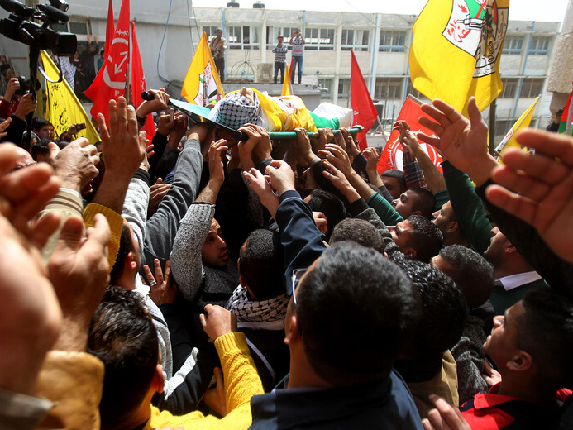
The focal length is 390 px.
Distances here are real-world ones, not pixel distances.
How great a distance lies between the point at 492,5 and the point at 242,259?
11.4ft

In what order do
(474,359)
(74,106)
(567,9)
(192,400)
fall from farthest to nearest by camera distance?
1. (567,9)
2. (74,106)
3. (474,359)
4. (192,400)

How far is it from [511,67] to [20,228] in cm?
3005

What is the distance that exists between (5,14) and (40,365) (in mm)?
16305

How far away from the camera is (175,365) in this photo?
66.7 inches

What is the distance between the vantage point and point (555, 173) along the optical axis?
83 cm

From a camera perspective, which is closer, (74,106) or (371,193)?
(371,193)

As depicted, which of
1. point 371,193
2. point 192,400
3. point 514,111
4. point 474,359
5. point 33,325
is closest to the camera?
point 33,325

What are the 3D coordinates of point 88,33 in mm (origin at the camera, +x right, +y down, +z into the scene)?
(-7198, -6608, 13859)

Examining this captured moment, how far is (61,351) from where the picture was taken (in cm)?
73

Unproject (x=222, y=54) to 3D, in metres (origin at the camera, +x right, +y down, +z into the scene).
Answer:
(-2.35, -5.91, 14.16)

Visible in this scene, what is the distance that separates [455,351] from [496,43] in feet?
9.79

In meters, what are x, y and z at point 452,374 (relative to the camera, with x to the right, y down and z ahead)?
(0.65, 0.62, 1.54)

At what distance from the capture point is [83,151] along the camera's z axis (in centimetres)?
138

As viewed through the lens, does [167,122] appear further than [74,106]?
No

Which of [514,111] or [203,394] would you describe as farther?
[514,111]

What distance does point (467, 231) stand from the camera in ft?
8.00

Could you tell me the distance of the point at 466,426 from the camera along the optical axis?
120 centimetres

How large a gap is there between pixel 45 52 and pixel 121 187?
405 cm

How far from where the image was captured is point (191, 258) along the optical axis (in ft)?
6.02

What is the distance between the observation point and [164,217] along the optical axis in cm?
212

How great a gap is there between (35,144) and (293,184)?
3.21m

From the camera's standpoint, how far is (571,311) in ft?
4.21
